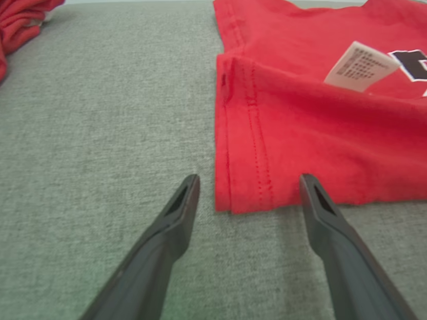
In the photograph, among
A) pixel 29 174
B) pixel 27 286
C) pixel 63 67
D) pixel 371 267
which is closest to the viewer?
pixel 371 267

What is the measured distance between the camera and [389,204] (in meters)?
0.107

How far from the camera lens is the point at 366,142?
0.399 feet

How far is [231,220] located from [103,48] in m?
0.168

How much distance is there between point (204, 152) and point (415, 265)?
105 millimetres

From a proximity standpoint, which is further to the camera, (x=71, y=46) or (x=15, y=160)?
(x=71, y=46)

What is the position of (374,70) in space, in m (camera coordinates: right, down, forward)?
(0.078, -0.044, 0.111)

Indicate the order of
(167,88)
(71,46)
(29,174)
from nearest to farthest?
(29,174)
(167,88)
(71,46)

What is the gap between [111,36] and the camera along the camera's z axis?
0.211 m

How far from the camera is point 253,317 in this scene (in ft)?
0.282

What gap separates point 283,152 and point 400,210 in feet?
0.198

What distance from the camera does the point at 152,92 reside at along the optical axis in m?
0.156

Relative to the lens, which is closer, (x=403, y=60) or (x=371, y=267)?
(x=371, y=267)

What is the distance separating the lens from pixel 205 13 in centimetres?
24.3

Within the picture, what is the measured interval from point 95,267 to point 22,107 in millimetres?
112

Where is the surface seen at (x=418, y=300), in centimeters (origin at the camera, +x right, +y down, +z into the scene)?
(7.8, 5.4, 8.4)

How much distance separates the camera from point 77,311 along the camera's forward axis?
91 millimetres

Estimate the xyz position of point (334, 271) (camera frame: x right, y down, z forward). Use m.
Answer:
(0.034, 0.032, 0.067)

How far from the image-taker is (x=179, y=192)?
0.095 meters

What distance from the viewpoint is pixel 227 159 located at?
120 mm

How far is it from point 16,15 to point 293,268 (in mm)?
269

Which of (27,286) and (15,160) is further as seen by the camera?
(15,160)

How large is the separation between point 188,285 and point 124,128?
8.6cm
